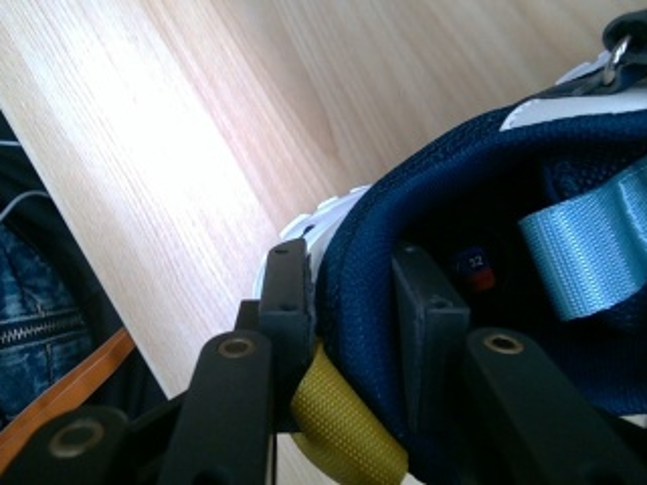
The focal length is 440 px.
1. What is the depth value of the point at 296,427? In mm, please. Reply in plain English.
The point at 296,427 has a depth from the camera of 79 millimeters.
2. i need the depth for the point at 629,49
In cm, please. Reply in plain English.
Relative to the camera, the point at 629,49 sits at a depth of 9.0 centimeters.
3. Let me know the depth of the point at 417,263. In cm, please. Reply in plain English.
In camera coordinates, the point at 417,263 has a depth of 8.8 centimeters.
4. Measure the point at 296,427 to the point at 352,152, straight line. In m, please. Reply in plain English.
As the crow flies, the point at 296,427 to the point at 352,152 is 0.137 meters.
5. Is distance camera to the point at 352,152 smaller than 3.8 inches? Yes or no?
no
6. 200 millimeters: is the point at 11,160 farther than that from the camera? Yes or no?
yes
